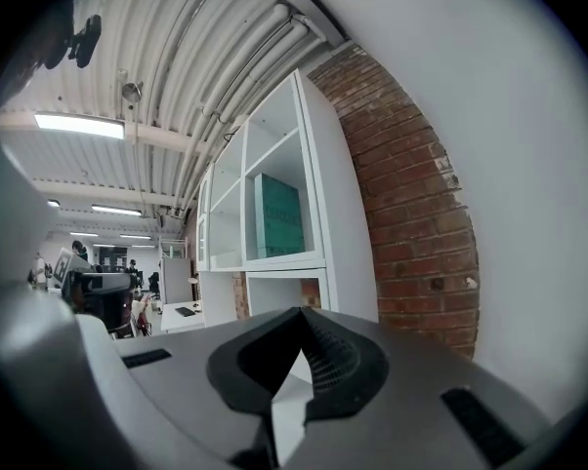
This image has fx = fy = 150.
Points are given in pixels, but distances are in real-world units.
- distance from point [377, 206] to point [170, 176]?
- 3.31 m.
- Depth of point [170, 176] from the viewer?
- 2.23 m.
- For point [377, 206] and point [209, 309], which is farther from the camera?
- Point [209, 309].
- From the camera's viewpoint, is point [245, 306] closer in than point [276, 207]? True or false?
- False.
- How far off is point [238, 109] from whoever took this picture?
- 1.05 m.
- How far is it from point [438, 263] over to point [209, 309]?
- 1.22 m.
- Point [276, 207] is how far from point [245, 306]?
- 0.93 m.
